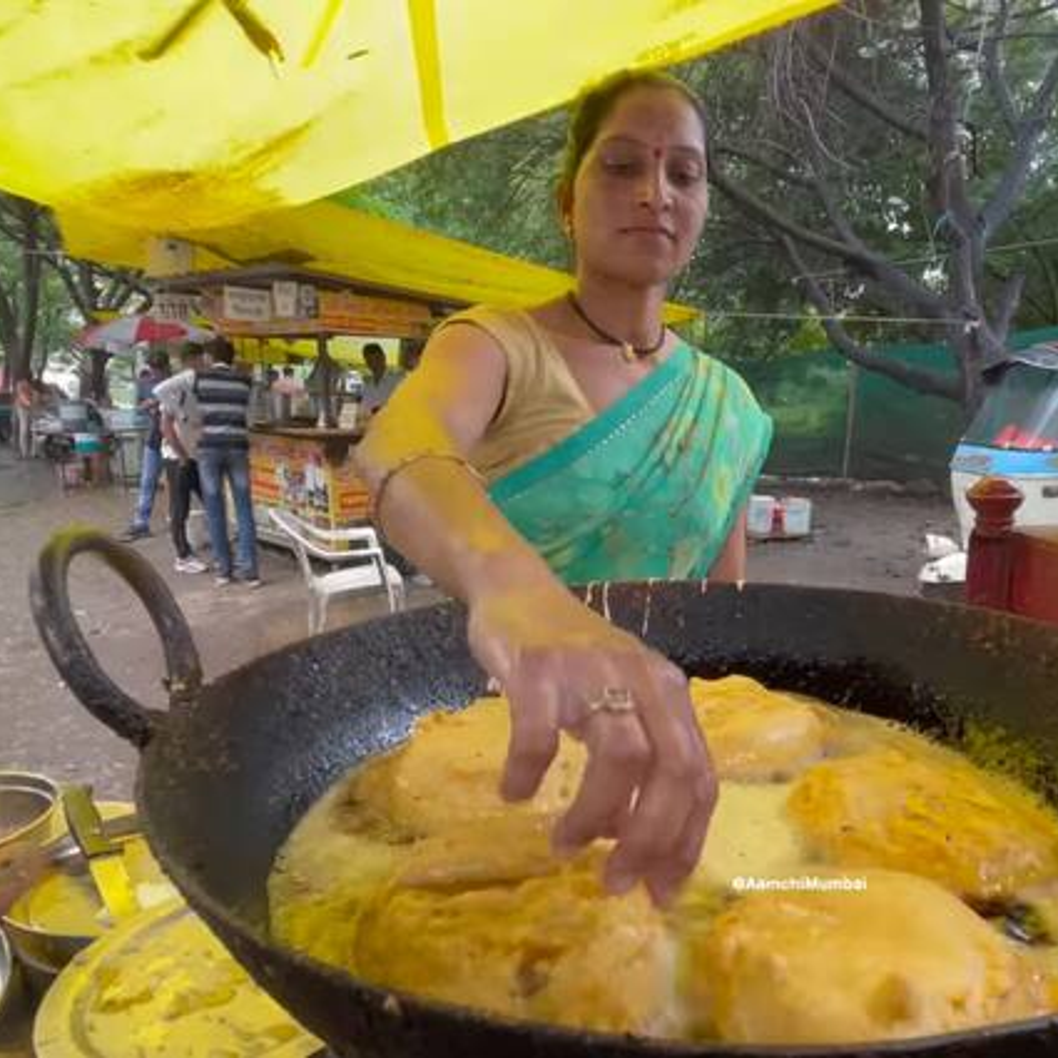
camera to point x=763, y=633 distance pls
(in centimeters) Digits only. 112.6
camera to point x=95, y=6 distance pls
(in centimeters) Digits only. 111.6
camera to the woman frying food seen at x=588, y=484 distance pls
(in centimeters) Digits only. 125.0
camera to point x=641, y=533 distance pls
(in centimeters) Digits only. 129.3
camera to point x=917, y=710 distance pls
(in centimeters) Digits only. 103.3
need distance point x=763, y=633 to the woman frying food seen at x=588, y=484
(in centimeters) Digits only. 27.5
